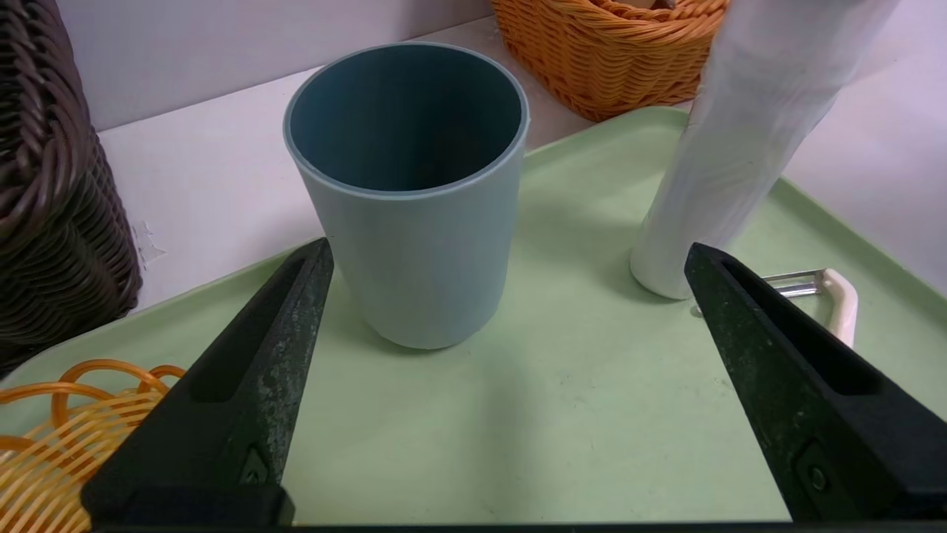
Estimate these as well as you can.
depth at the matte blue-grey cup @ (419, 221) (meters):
0.129
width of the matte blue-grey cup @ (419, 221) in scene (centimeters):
6.6
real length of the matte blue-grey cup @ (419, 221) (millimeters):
113
